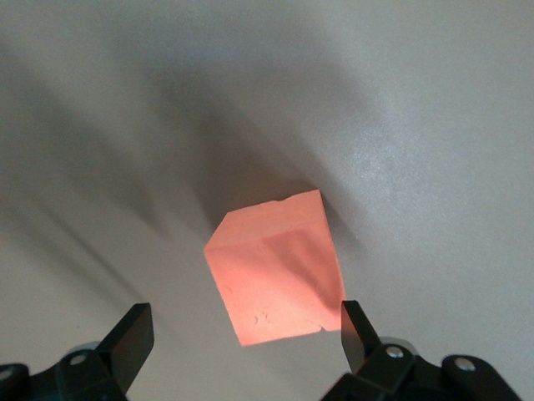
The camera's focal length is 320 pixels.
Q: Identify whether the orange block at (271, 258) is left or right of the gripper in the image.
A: right
